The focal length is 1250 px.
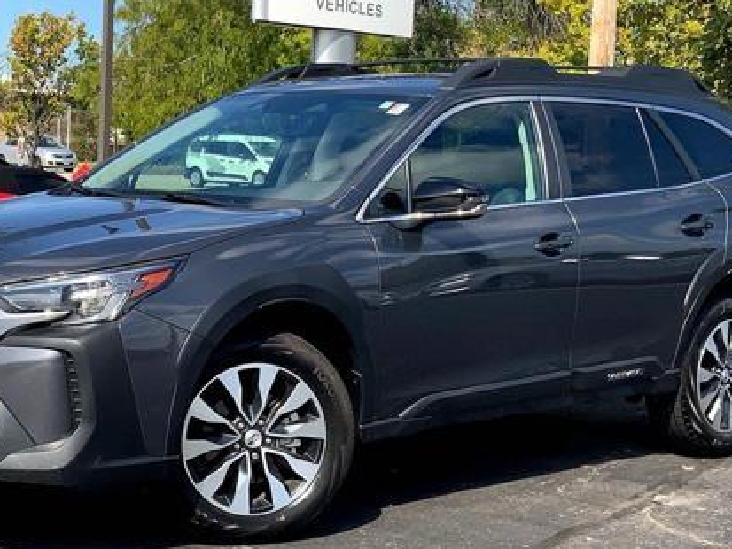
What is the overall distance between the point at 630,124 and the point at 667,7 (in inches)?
452

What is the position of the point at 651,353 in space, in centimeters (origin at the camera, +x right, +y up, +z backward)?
(139, -38, -615)

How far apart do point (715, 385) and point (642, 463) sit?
1.85 feet

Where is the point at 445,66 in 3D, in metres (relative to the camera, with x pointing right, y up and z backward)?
(0.40, 1.06, -6.38)

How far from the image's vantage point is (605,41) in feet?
54.1

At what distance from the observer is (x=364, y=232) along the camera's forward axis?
16.3 feet

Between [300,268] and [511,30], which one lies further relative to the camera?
[511,30]

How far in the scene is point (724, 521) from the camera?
17.8ft

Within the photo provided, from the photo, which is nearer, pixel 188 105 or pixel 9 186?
pixel 9 186

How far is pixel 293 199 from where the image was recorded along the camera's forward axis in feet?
16.7

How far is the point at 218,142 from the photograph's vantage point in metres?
5.79

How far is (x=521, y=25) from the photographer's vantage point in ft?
99.0

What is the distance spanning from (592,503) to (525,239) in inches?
48.0

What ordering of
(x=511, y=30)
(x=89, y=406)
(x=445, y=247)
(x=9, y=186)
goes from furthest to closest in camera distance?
(x=511, y=30)
(x=9, y=186)
(x=445, y=247)
(x=89, y=406)

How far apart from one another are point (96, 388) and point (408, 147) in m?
1.77

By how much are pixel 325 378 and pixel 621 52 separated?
19.6 m

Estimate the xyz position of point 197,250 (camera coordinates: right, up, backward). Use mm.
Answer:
(-608, 87, -4489)

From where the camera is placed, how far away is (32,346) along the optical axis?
417 centimetres

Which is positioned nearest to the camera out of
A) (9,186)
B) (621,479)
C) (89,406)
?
(89,406)

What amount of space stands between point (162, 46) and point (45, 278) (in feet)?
91.9

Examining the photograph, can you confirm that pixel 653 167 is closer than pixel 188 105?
Yes

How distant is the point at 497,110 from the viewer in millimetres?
5699

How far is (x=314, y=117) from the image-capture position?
558 cm
